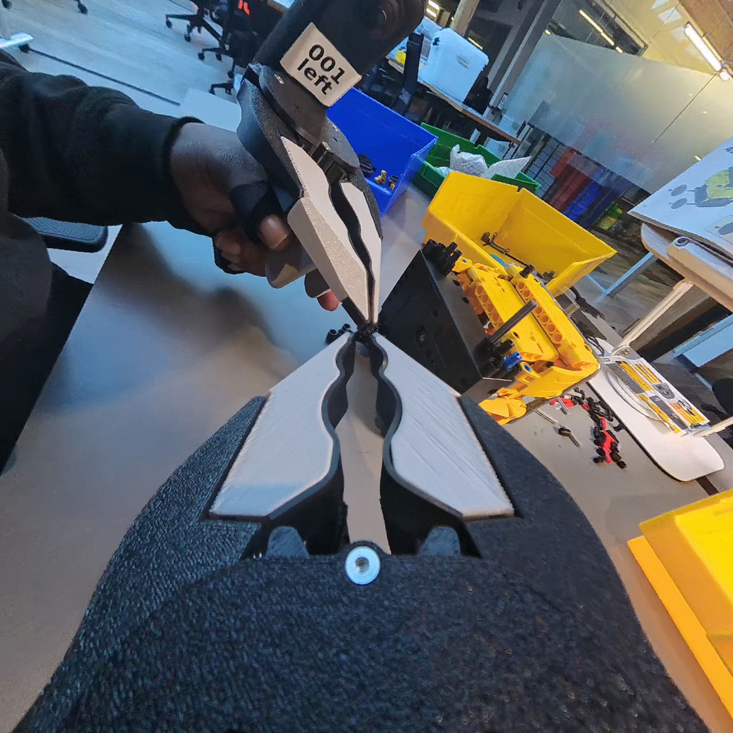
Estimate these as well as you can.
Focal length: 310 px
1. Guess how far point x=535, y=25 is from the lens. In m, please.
4.616 m.
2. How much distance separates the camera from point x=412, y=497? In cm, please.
6.8 cm.
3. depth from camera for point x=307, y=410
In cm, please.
9.0 cm.
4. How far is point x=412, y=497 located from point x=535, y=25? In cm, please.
732.2 cm.
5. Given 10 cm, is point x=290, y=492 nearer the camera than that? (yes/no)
Yes.
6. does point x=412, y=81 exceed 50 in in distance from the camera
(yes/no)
Yes.
